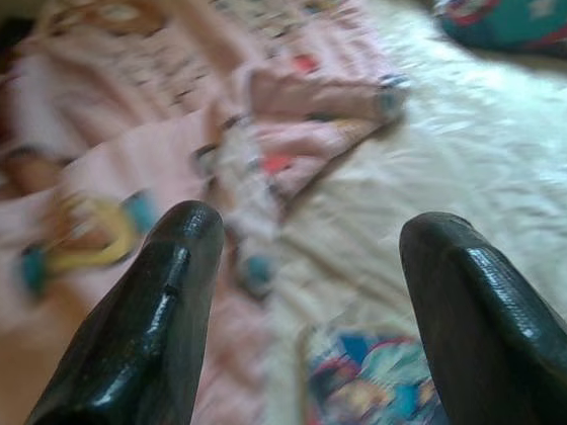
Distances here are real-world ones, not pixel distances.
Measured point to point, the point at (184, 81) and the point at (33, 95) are 180 mm apart.
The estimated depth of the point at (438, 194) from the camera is 541 mm.
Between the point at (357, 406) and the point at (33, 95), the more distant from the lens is the point at (33, 95).
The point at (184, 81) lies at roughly 538 mm from the camera.
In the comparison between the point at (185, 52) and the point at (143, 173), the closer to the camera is the point at (143, 173).
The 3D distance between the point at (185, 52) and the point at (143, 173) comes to 337 mm.
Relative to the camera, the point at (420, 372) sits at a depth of 337 mm.
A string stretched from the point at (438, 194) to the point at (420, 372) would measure 273 mm.
